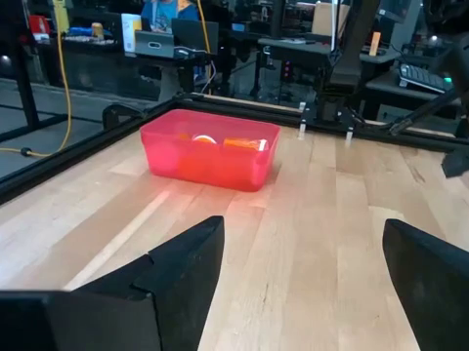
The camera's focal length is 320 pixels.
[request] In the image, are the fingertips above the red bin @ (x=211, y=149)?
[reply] Nope.
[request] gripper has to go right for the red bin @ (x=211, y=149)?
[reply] Nope.
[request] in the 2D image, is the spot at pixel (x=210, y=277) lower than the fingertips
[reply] Yep.
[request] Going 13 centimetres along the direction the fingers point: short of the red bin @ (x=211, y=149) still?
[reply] Yep.
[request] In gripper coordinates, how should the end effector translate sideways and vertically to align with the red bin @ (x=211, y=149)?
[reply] 9.6 centimetres left, then 5.0 centimetres down.
